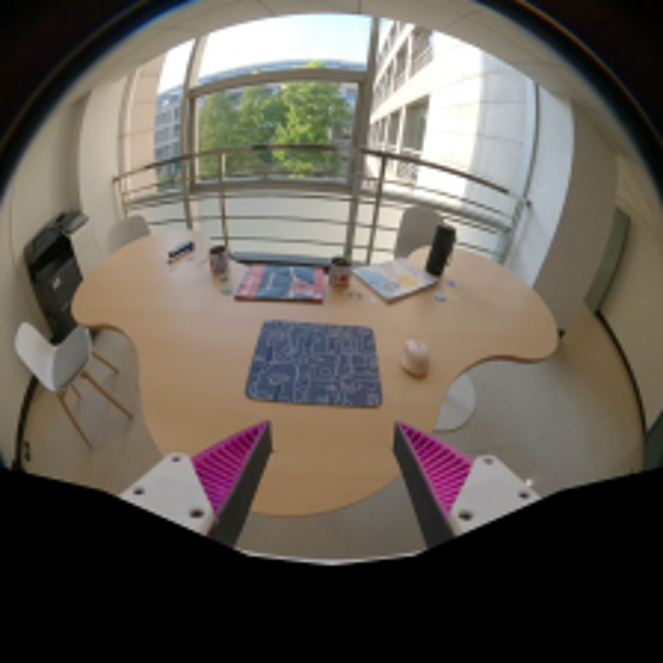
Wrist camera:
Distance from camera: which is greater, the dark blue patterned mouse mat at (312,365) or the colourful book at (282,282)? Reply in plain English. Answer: The colourful book is farther.
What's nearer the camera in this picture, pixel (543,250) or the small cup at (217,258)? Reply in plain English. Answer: The closer one is the small cup at (217,258).
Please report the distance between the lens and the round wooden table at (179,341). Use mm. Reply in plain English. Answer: It's 626mm away.
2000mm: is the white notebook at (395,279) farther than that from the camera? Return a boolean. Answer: False
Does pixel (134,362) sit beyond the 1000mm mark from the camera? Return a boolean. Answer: True
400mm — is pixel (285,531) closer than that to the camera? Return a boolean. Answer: False
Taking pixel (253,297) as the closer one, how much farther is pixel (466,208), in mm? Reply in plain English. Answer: 1145mm, approximately.
